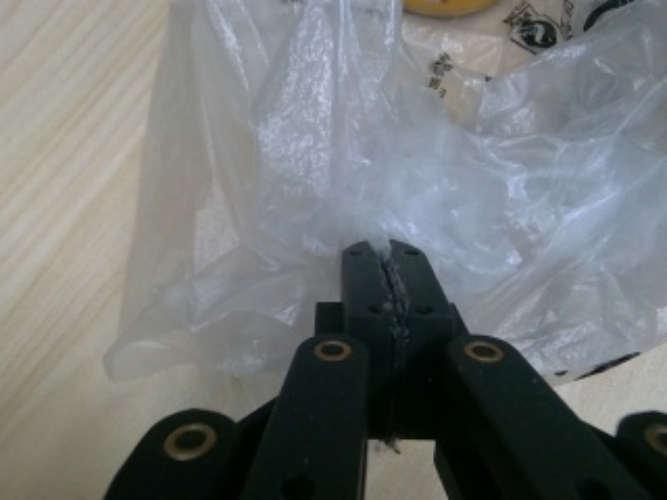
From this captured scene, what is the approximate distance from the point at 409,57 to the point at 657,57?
0.067 m

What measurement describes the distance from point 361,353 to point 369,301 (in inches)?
0.52

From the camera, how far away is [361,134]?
0.123 meters

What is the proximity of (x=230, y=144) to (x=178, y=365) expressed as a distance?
6.5 cm

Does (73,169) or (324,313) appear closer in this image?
(324,313)

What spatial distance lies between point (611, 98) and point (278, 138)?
0.088 m

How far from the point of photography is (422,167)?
0.120 metres

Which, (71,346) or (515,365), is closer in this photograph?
(515,365)

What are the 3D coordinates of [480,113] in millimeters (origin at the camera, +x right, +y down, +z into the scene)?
(41, -38, 126)

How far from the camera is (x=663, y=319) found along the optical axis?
0.108 meters

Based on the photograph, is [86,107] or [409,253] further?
[86,107]

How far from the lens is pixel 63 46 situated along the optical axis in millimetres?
163

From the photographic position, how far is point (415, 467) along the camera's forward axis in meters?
0.119

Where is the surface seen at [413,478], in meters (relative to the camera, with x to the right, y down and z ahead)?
(0.021, 0.059, 0.116)

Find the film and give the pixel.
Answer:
[480,178]

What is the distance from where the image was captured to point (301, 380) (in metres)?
0.065

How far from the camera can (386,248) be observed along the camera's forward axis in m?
0.105

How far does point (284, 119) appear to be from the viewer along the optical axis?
122 mm
